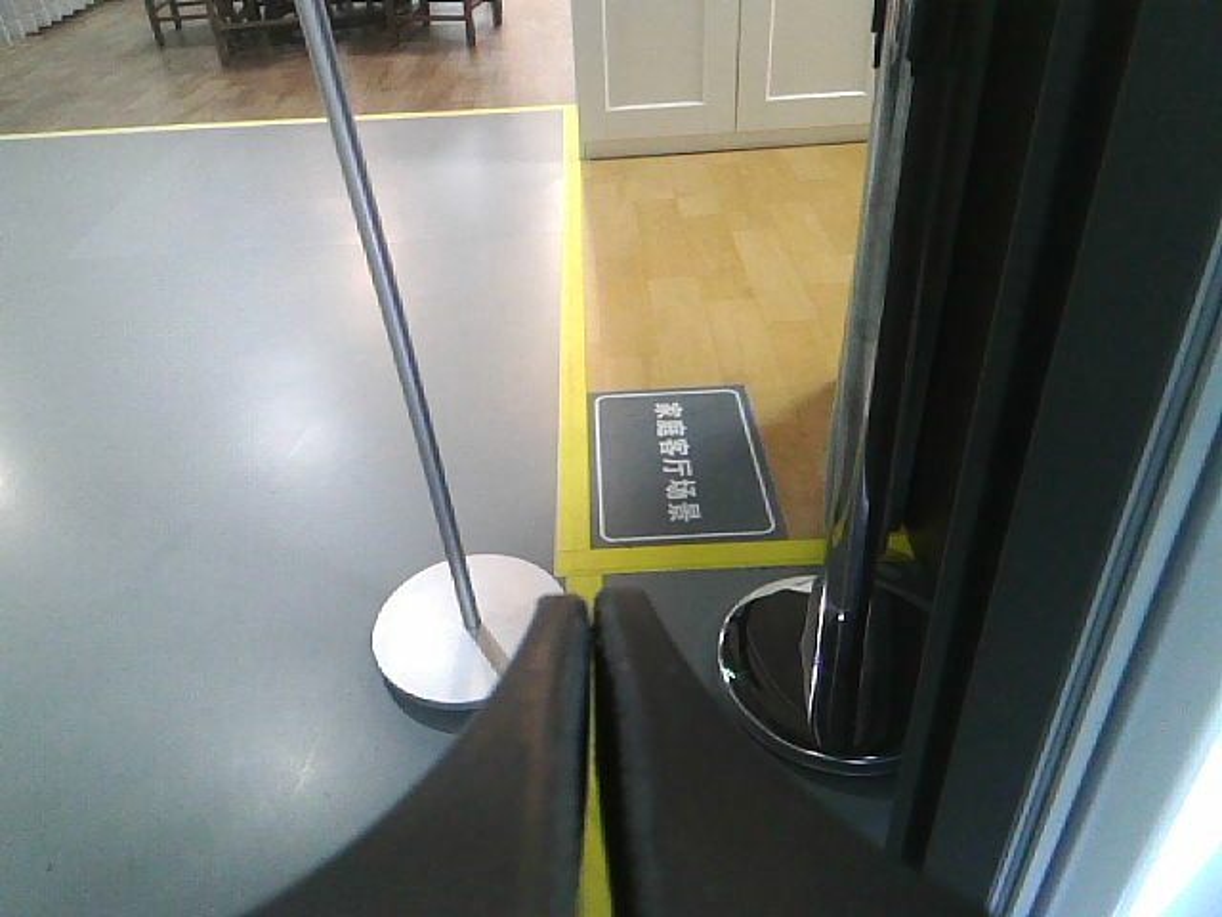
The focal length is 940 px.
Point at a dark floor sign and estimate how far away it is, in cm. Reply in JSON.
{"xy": [686, 467], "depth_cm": 161.1}
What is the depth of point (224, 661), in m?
1.301
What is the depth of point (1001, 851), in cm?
40.7
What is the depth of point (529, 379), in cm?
187.3
